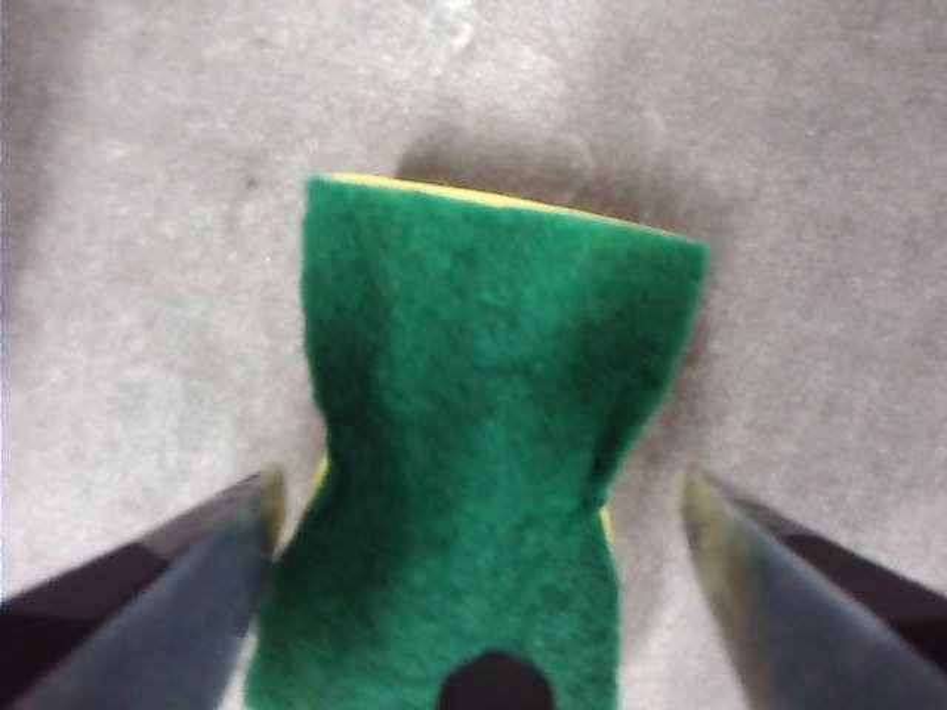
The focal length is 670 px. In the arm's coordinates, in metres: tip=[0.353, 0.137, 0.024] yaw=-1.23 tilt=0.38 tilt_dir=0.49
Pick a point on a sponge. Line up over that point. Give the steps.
Sponge: at (489, 445)
Spot straight below the gripper: (484, 482)
Offset right in the picture ≈ 0.002 m
Offset up in the picture ≈ 0.011 m
Picture right, in the arm's axes = (cos(yaw), sin(yaw)) = (cos(-1.23), sin(-1.23)) = (0.334, -0.942)
Picture up, in the arm's axes = (-sin(yaw), cos(yaw)) = (0.942, 0.334)
Move = offset right × picture right + offset up × picture up = 0.002 × (0.334, -0.942) + 0.011 × (0.942, 0.334) = (0.011, 0.002) m
Target = tip + move = (0.353, 0.137) + (0.011, 0.002) = (0.364, 0.139) m
Length of the move = √(0.011² + 0.002²) = 0.011 m
Lined up before moving (within 0.02 m)? 0.011 < 0.02, so yes
